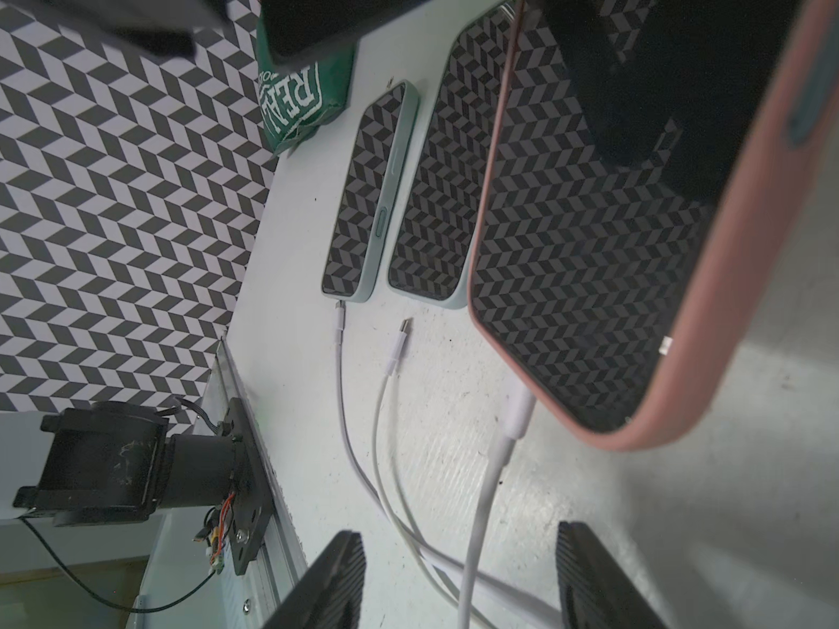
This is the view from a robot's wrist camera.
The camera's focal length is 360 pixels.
required lateral move for the phone located at (387, 121) ... Left.
the phone located at (387, 121) vertical alignment error from the tool axis, hand camera ... Up 9.8 centimetres.
the phone located at (387, 121) forward offset from the jaw tips along the gripper's axis ... 22.2 centimetres.
